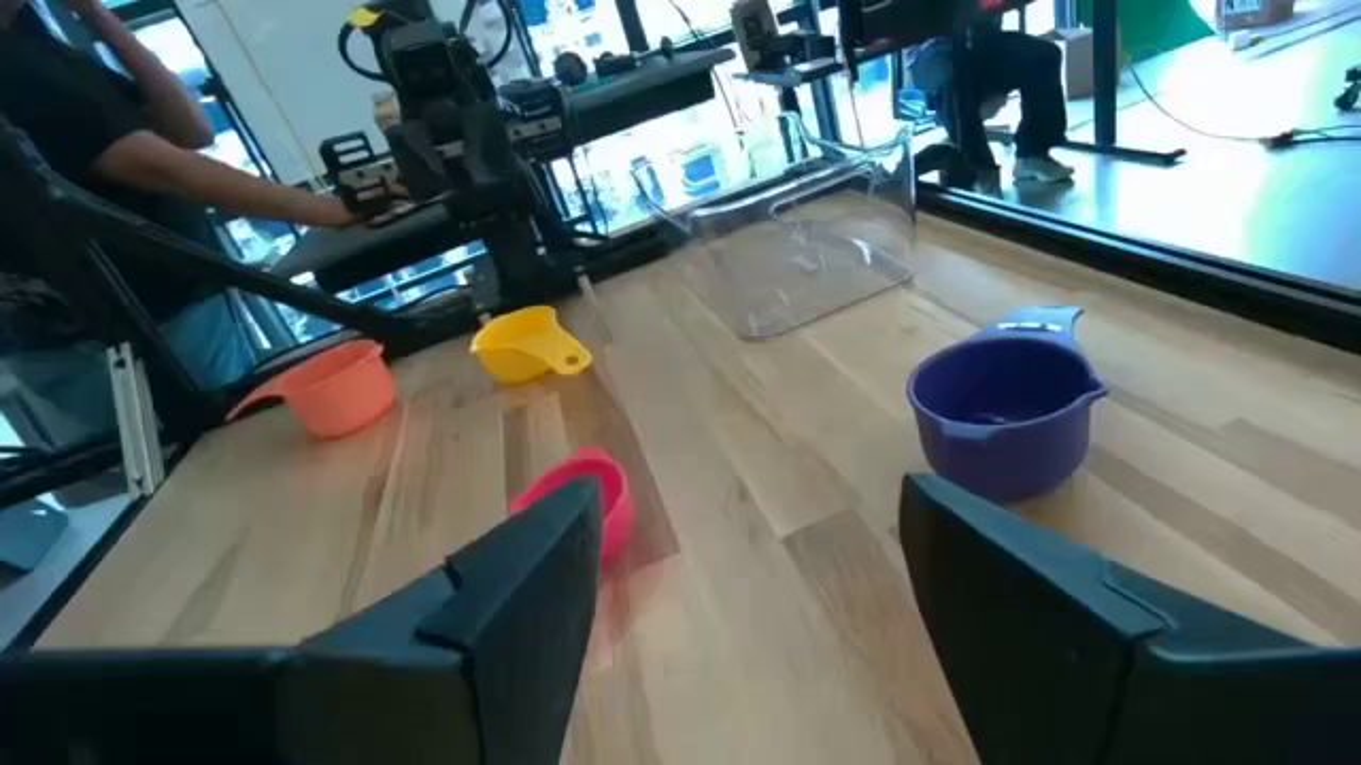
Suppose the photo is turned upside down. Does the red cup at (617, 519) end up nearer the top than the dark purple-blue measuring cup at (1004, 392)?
Yes.

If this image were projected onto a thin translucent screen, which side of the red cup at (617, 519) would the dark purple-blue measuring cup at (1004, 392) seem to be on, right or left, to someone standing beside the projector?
Right.

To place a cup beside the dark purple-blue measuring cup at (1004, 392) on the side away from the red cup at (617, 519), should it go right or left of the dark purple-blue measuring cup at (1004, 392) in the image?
Right.

